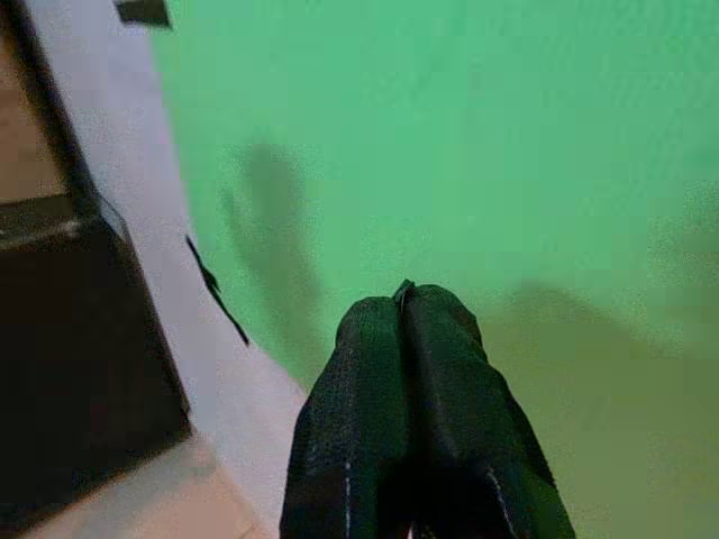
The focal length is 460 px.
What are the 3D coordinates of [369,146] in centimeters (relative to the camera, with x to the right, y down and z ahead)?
(0.4, -4.5, 17.5)

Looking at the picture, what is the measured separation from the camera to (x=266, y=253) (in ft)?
0.97

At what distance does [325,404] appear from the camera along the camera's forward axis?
66mm

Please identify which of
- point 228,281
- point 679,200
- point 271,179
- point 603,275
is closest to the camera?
point 679,200

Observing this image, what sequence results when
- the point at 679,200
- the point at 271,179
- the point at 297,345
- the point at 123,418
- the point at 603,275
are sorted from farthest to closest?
the point at 123,418 → the point at 297,345 → the point at 271,179 → the point at 603,275 → the point at 679,200

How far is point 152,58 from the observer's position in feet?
1.05

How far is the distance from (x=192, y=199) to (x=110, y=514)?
0.78 m

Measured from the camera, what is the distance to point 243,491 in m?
0.83

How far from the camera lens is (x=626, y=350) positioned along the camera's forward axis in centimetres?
12.2

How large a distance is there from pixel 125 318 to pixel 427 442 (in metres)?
0.88

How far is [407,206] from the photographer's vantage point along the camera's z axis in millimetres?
171

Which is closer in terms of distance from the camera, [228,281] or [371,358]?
[371,358]

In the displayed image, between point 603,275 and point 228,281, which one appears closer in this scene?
point 603,275

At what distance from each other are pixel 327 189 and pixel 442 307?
0.13 m

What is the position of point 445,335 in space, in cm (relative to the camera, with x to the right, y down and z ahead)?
(1.5, 1.2, 7.6)

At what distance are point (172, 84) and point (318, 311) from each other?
7.36 inches

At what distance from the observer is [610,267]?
117 millimetres

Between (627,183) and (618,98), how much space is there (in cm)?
2.0

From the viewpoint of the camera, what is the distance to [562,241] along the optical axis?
12.5cm

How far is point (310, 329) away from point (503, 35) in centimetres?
20.9

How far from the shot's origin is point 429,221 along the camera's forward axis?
16.4 centimetres

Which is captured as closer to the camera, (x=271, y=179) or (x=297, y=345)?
(x=271, y=179)

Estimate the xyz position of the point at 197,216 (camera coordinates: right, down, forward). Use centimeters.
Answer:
(-13.5, -4.0, 38.0)
